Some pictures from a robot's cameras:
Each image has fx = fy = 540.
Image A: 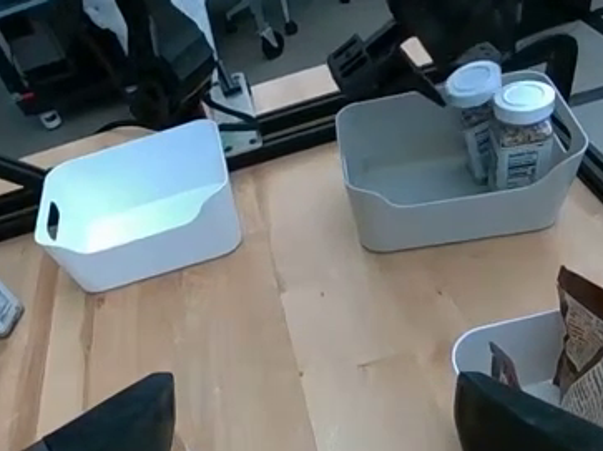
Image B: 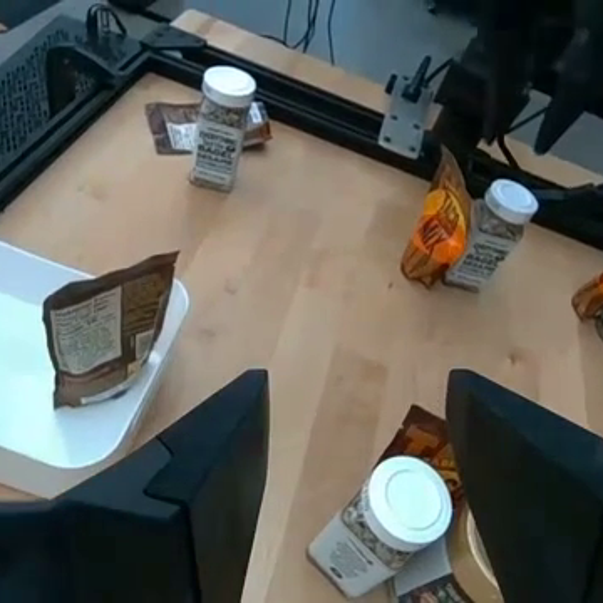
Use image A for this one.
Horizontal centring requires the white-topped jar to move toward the left.
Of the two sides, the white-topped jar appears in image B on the right.
